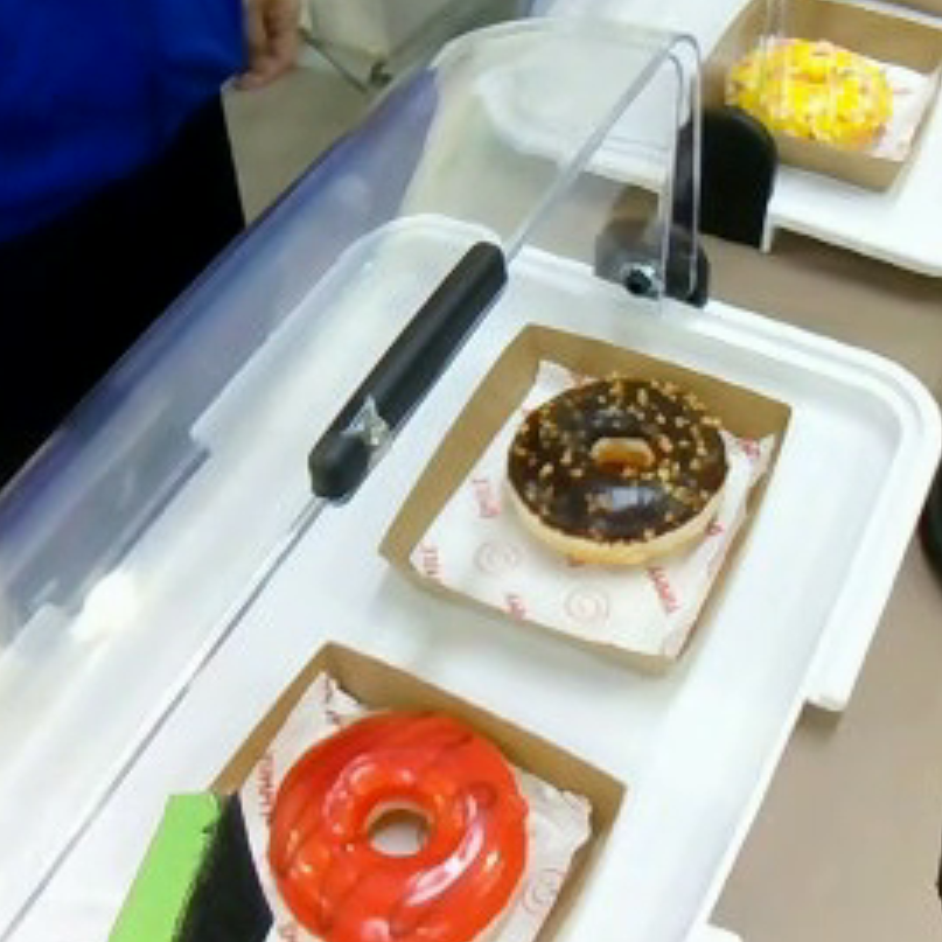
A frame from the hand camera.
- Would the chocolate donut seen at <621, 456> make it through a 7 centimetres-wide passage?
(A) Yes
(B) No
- B
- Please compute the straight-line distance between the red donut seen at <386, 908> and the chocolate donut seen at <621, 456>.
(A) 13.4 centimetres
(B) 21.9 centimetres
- B
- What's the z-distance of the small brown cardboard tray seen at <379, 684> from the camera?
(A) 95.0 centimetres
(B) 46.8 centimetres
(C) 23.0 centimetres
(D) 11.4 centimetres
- B
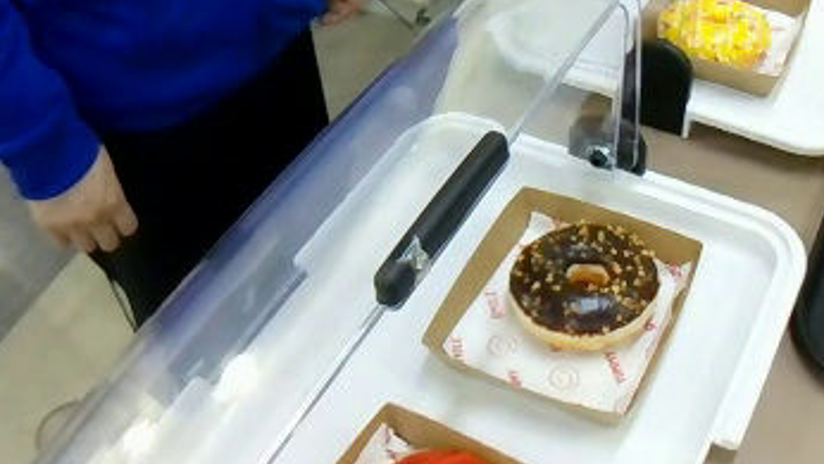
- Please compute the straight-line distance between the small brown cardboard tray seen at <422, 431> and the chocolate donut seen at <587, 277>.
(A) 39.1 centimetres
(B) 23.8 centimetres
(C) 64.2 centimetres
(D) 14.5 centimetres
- D
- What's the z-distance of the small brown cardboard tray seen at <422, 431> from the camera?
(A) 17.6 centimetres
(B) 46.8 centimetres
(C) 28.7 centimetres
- B
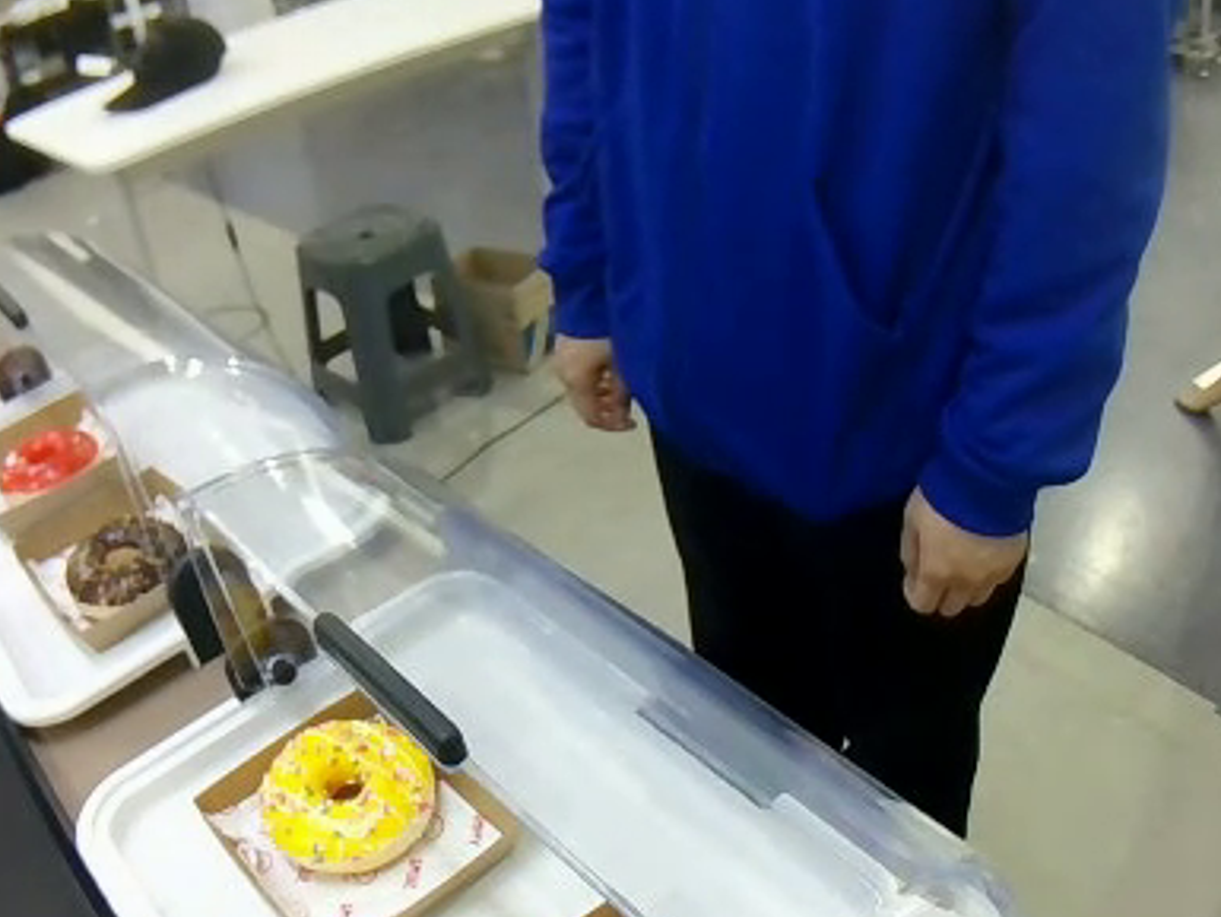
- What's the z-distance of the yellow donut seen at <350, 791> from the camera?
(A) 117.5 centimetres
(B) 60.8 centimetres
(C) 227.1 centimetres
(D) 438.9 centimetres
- B
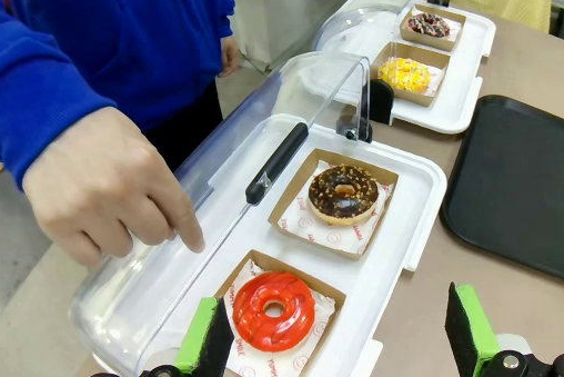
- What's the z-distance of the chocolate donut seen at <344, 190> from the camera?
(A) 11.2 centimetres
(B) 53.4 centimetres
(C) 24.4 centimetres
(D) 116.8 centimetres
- B
